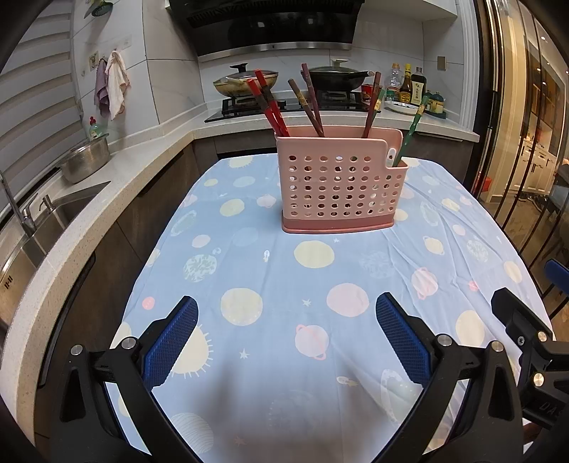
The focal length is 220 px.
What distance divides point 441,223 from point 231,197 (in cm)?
40.3

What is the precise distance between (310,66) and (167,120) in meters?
0.864

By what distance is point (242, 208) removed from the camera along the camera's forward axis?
1.264 feet

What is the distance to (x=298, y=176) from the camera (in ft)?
0.896

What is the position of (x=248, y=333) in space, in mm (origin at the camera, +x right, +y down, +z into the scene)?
(-40, 109, 214)

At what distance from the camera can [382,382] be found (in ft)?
0.524

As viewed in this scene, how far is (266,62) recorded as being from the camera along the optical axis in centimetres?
100.6

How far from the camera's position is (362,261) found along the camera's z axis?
278 millimetres

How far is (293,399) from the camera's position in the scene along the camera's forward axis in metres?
0.158

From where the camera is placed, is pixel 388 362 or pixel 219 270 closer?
pixel 388 362

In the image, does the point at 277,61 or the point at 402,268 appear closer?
the point at 402,268

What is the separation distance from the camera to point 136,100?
626mm

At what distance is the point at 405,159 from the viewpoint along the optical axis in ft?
1.684

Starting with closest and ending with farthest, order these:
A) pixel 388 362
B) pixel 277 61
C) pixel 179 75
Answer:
pixel 388 362 → pixel 179 75 → pixel 277 61

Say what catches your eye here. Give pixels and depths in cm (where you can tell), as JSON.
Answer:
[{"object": "steel pot", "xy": [85, 162]}, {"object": "blue planet-print tablecloth", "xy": [270, 285], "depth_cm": 26.0}, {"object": "pink perforated utensil holder", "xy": [340, 191], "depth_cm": 28.2}, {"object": "sink", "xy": [43, 228]}]

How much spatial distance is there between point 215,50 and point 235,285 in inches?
51.39

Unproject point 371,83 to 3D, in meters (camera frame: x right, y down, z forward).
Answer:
(0.541, -0.921, 1.062)

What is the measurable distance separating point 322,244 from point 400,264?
117 millimetres
